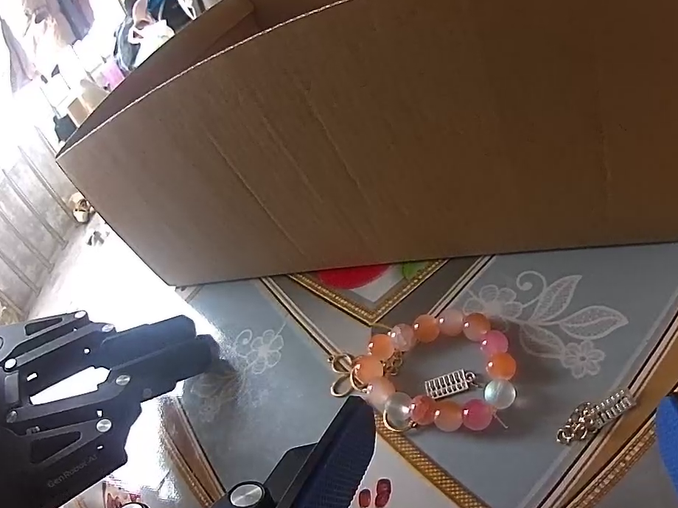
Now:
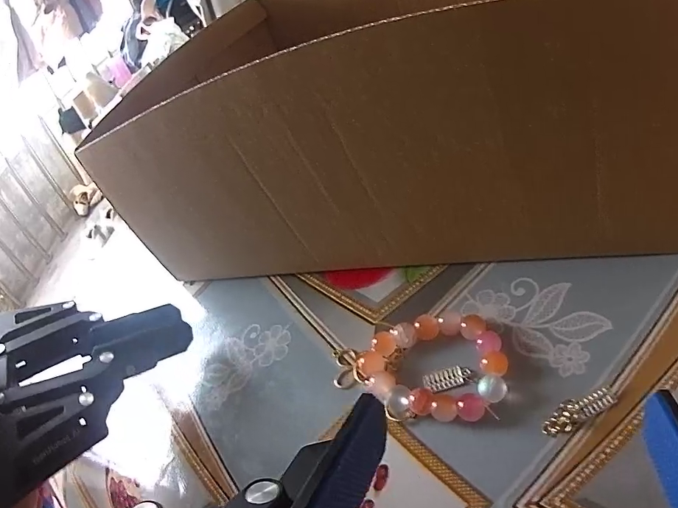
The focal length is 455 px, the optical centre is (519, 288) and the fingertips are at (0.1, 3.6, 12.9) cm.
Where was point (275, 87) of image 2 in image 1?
[250, 73]
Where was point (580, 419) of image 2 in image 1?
[596, 425]
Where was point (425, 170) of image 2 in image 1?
[416, 156]
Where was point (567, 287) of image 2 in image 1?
[577, 280]
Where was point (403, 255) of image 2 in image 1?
[396, 249]
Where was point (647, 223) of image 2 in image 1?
[662, 207]
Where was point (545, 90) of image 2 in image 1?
[546, 62]
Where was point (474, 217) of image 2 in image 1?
[472, 206]
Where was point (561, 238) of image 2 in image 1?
[569, 227]
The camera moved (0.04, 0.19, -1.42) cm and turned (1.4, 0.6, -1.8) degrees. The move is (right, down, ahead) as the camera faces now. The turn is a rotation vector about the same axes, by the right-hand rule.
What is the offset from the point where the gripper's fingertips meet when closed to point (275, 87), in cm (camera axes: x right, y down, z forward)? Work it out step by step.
Match in image 1: (250, 73)
Lens distortion: too large to triangulate
Depth ≈ 12.3 cm
Right of the camera ≈ -8.0 cm
Down from the camera ≈ -6.6 cm
From the fingertips = (right, down, depth) - fingertips = (-8.0, -6.6, 12.3) - (0.1, 3.6, 12.9) = (-8.1, -10.2, -0.6) cm
Between the fingers? no
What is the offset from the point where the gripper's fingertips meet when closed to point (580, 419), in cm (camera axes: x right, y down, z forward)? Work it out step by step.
Match in image 1: (596, 425)
Lens distortion: small
Without the rotation = (596, 425) rotated by (-1.4, -0.6, 1.8) degrees = (587, 439)
Disparity in y = 439 - 419 = 20 px
Pixels from centre = 439 - 288 = 151 px
Depth = (focal length · move down - pixels from centre · move ahead) / disparity = (455 · 0.19 - 151 · (-1.42)) / 20 = (86.45 - (-214.42)) / 20 = 300.87 / 20 = 15.0 cm
Right of the camera ≈ 2.1 cm
Down from the camera ≈ 4.5 cm
From the fingertips = (right, down, depth) - fingertips = (2.1, 4.5, 15.0) - (0.1, 3.6, 12.9) = (2.0, 0.9, 2.1) cm
Between the fingers? no
